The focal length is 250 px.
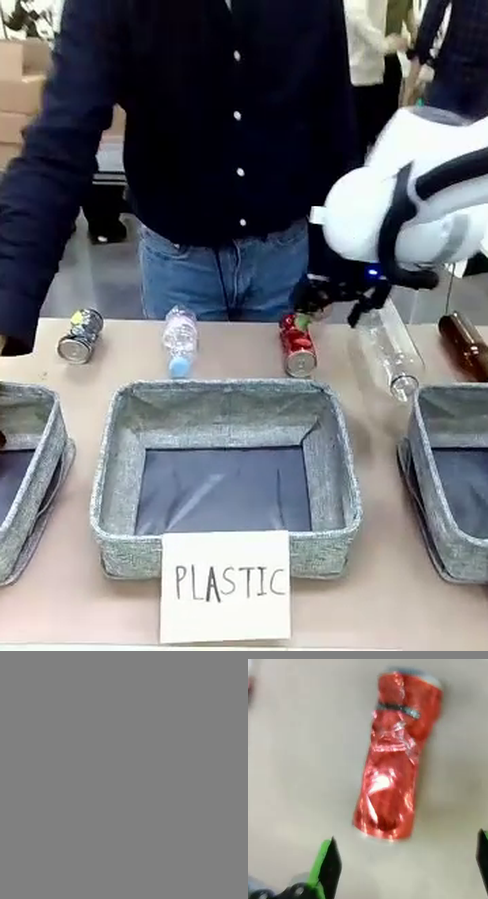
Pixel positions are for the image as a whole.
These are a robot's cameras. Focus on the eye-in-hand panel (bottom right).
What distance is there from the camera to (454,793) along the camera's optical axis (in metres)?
0.218

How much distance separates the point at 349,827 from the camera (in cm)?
25.1

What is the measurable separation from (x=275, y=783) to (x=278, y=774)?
0.011 meters

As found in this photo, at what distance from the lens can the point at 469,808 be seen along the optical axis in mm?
216

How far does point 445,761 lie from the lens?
0.710ft

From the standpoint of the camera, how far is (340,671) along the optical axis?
0.231m

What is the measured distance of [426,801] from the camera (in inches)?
8.91

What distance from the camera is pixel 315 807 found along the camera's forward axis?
259 mm

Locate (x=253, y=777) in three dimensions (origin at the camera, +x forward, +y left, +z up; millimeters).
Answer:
(277, 133, 2)

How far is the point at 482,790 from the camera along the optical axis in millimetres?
210

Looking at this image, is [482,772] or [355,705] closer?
[482,772]

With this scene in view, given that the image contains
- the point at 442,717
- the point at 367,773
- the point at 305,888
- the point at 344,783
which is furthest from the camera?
the point at 344,783

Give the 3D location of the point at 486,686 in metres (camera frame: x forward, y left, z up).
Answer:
(0.196, -0.101, 0.082)

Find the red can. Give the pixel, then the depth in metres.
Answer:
(398, 778), 0.185 metres

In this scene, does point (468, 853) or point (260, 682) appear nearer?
point (468, 853)

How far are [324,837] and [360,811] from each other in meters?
0.086

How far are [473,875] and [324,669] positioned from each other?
25.1 cm

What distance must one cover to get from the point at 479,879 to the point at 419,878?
0.060 m
